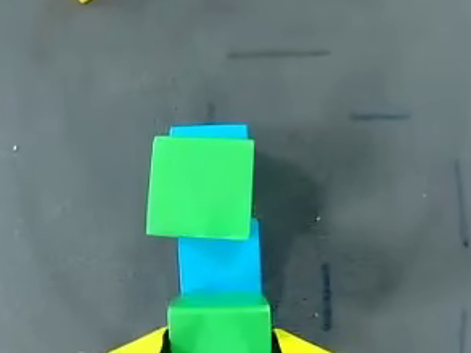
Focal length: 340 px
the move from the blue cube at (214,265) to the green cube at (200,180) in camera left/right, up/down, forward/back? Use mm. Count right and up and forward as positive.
(-3, +29, -28)
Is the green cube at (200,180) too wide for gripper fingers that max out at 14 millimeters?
yes
